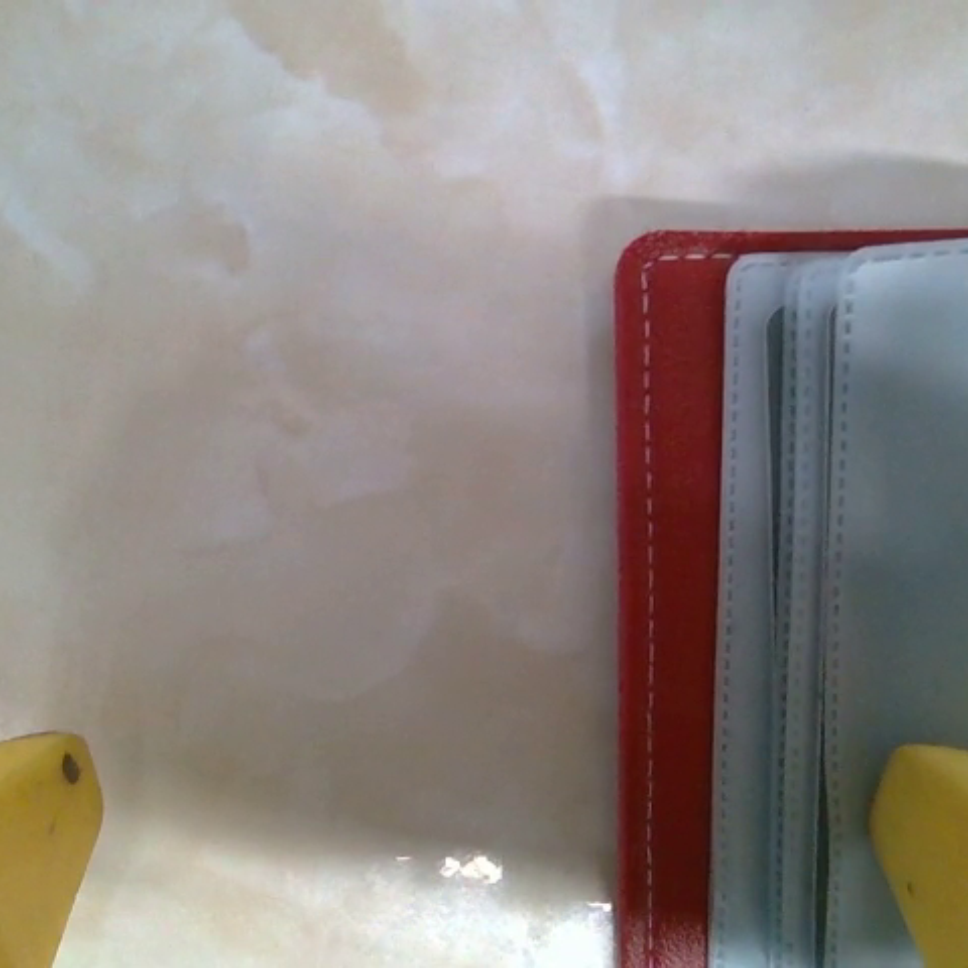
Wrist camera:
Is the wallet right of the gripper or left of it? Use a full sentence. From the hand's current position, the wallet is to the right.
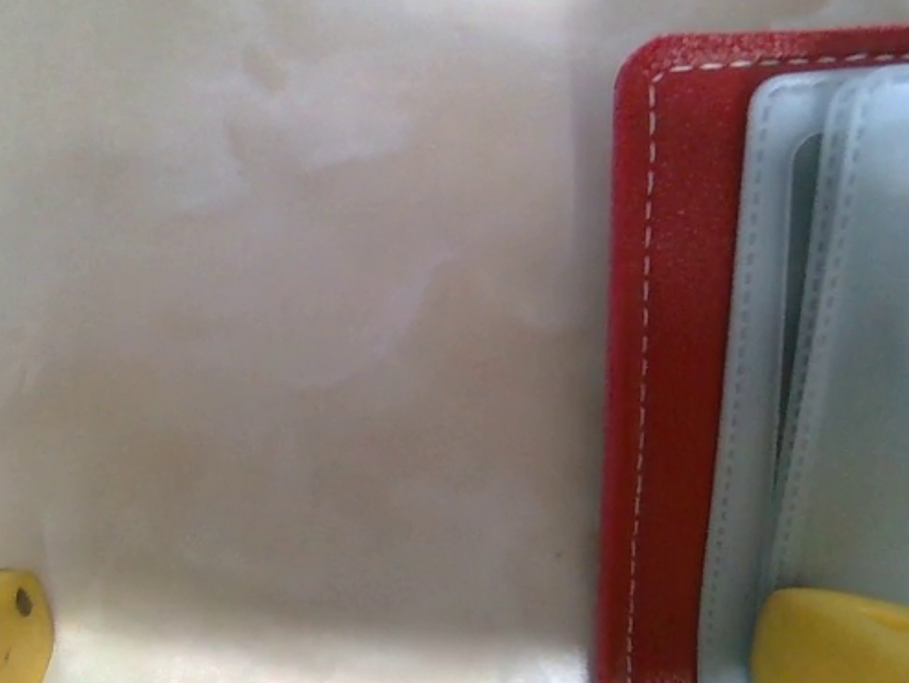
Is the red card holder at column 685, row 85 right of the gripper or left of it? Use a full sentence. From the hand's current position, the red card holder is to the right.
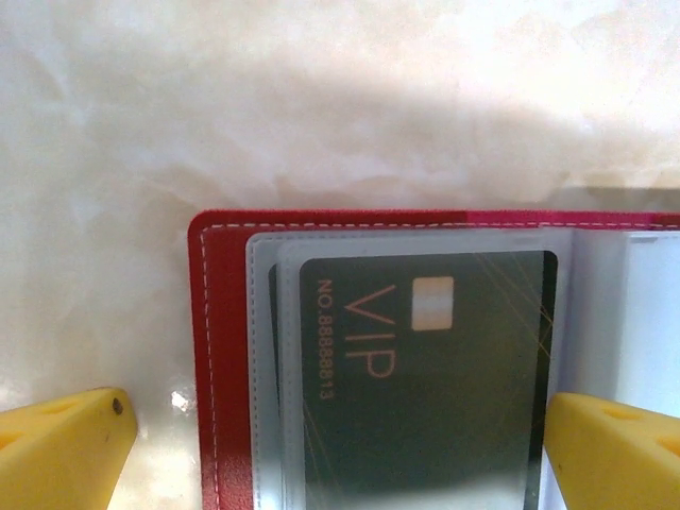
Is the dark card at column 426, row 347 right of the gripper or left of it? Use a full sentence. From the hand's current position, the dark card at column 426, row 347 is to the right.
